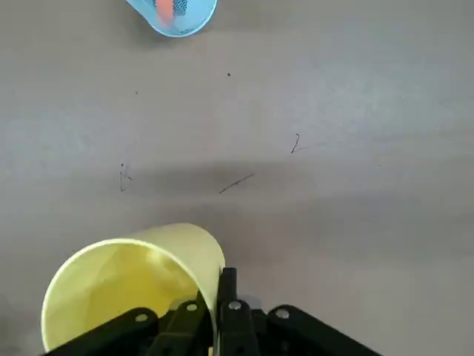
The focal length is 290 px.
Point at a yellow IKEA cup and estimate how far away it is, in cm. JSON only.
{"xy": [155, 268], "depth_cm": 18.7}
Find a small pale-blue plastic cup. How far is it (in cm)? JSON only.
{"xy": [189, 15], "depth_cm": 26.4}
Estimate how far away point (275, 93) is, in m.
0.286
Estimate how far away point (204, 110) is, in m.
0.301
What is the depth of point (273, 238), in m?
0.307
